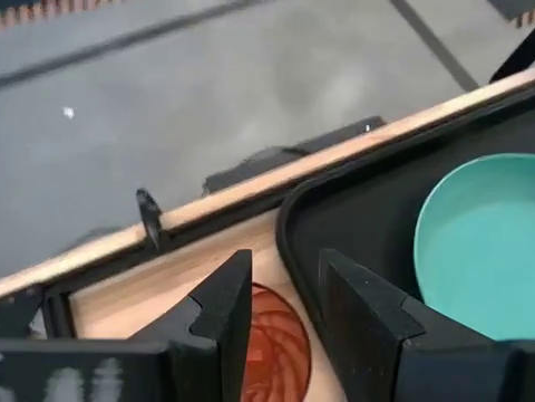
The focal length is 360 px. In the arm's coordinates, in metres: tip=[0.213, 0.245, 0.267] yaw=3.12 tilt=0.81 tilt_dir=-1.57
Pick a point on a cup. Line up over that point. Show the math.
Cup: at (272, 342)
Going straight down, the gripper lands at: (276, 346)
Offset right in the image ≈ -0.003 m
Offset up in the image ≈ 0.004 m
Image right, in the arm's axes = (cos(yaw), sin(yaw)) = (cos(3.12), sin(3.12)) = (-1.000, 0.022)
Image up, in the arm's axes = (-sin(yaw), cos(yaw)) = (-0.022, -1.000)
Move = offset right · image right + offset up · image up = -0.003 · (-1.000, 0.022) + 0.004 · (-0.022, -1.000) = (0.003, -0.004) m
New position = tip + move = (0.213, 0.245) + (0.003, -0.004) = (0.216, 0.241) m
Length of the move = √(0.003² + (-0.004)²) = 0.005 m
Already lined up (within 0.02 m)? 0.005 < 0.02, so yes
